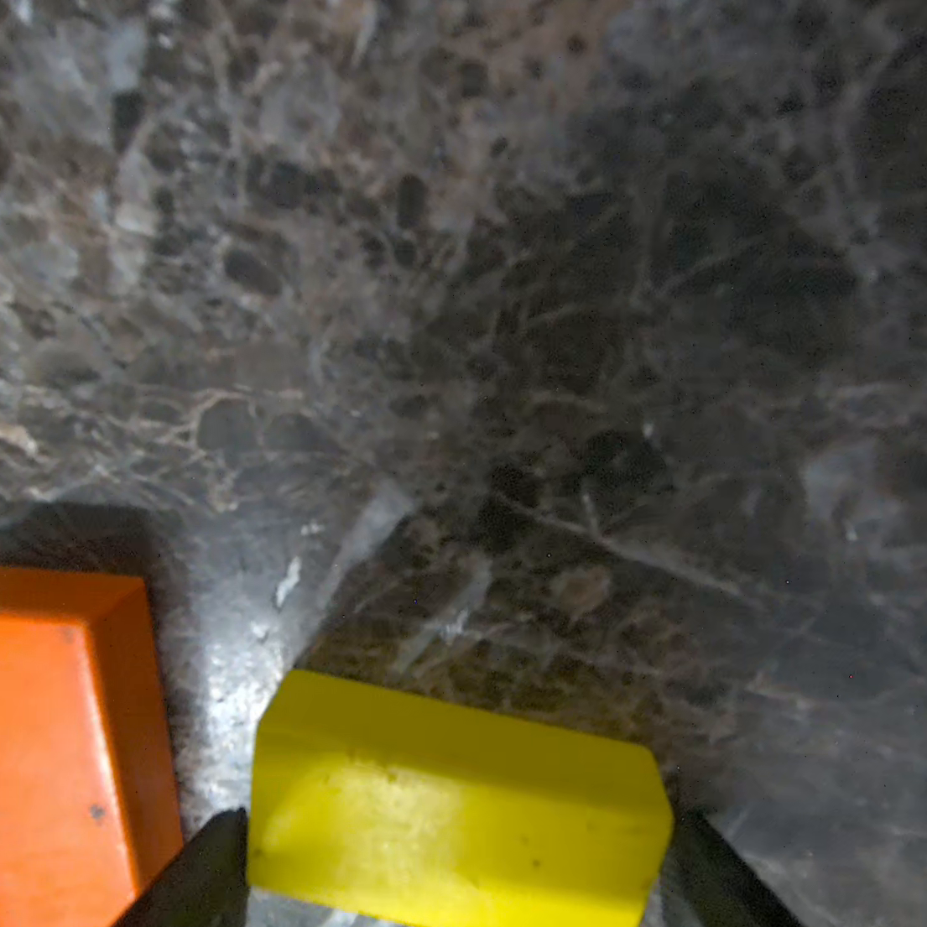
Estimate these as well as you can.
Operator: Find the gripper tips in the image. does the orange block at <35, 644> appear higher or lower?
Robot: higher
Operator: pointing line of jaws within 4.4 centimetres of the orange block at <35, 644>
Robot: no
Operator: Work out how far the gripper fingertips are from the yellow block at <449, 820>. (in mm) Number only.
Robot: 17
